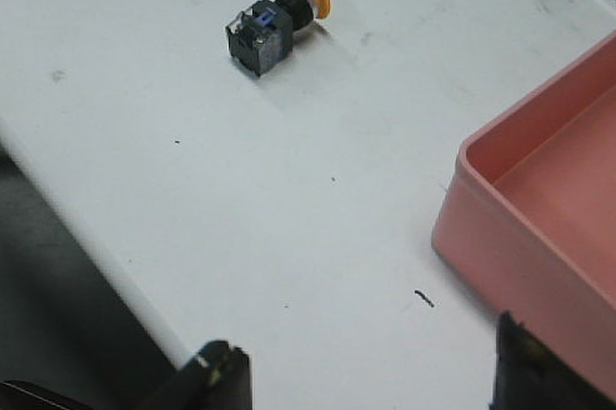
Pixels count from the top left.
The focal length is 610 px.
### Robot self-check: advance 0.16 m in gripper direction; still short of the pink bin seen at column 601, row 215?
yes

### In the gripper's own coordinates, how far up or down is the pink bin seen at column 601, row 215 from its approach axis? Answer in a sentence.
In the end effector's frame, the vertical correction needed to align with the pink bin seen at column 601, row 215 is 0.083 m down.

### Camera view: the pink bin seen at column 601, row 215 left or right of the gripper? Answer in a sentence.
Measured against the claw, the pink bin seen at column 601, row 215 lies right.

